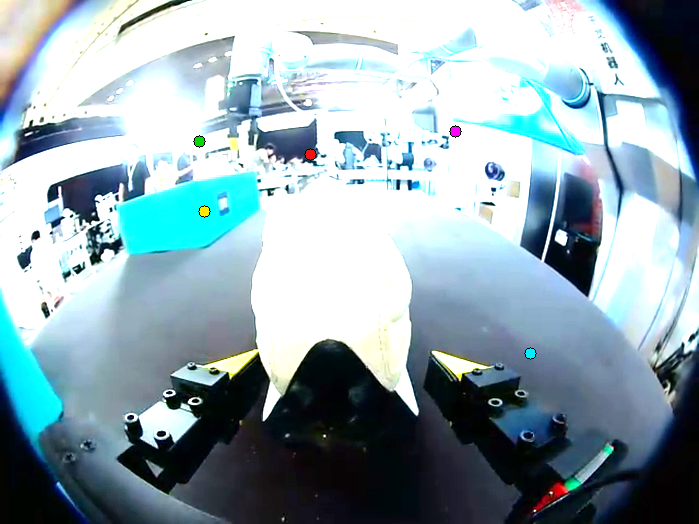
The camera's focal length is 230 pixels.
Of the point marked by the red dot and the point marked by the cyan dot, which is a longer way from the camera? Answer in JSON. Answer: {"answer": "point marked by the red dot"}
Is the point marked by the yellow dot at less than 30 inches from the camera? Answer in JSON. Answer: {"answer": true}
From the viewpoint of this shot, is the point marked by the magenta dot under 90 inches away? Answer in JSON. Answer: {"answer": false}
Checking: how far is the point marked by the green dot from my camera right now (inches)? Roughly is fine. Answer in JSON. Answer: {"answer_in": 165}
